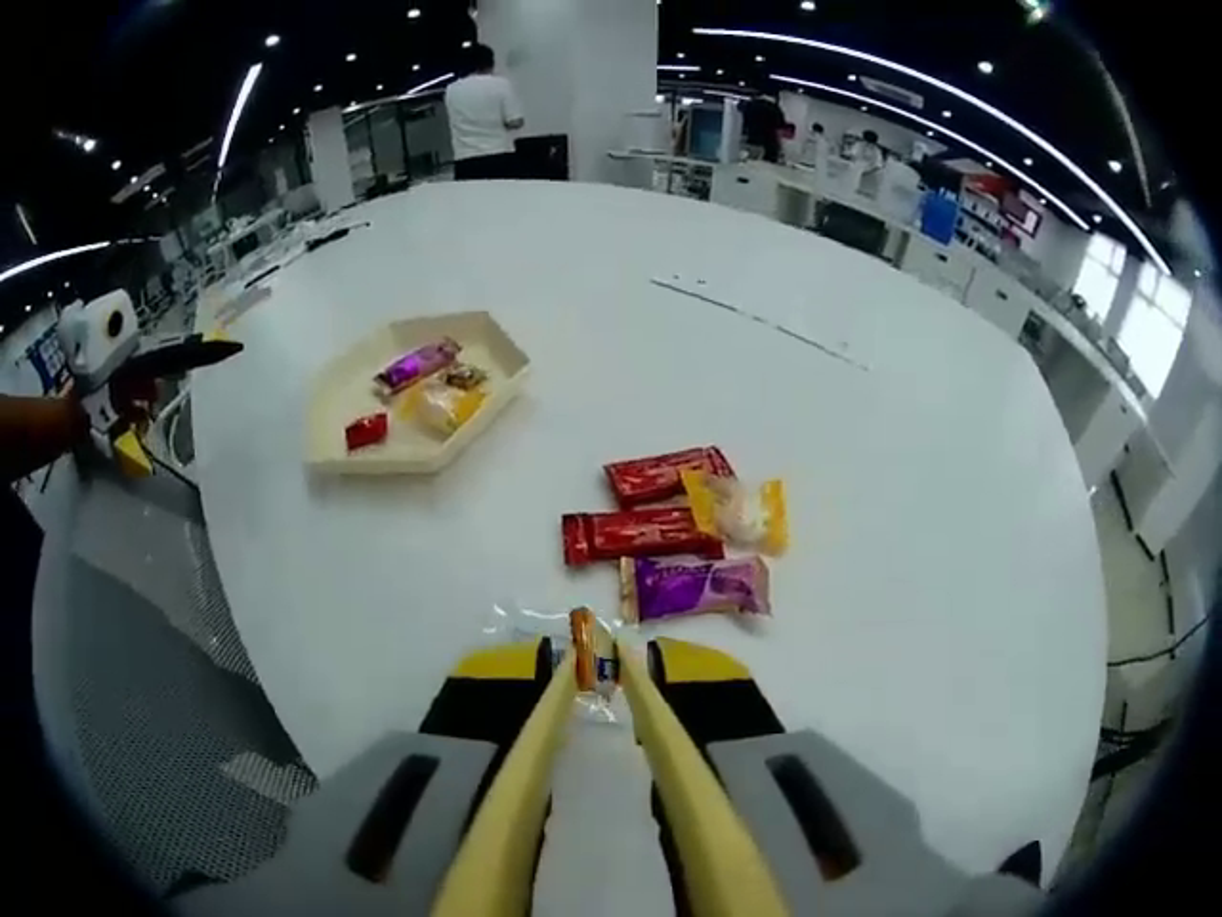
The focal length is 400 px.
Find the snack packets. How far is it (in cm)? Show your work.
Position in the image: (671, 530)
Opposite edges: (564, 541), (697, 531)
Apparent size = √((697 - 564)² + (541 - 531)²) = 133 px
Physical size ≈ 7.8 cm
Distance from the camera = focal length × physical size / apparent size = 400 × 7.8 / 133 = 23.5 cm
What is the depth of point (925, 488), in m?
0.26
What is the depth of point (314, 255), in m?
0.76
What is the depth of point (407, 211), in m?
0.95
